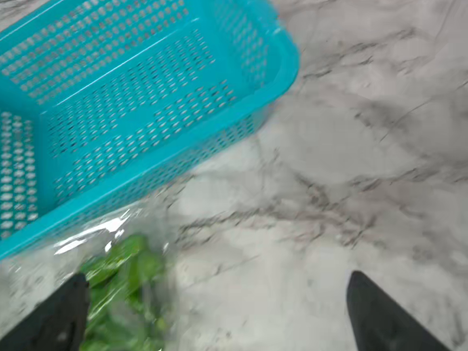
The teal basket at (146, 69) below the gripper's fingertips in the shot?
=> No.
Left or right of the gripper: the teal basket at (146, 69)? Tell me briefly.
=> left
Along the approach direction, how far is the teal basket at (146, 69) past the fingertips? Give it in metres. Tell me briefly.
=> It's 0.325 m.
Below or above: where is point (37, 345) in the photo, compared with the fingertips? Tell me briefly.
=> Point (37, 345) appears below the fingertips in the photo.
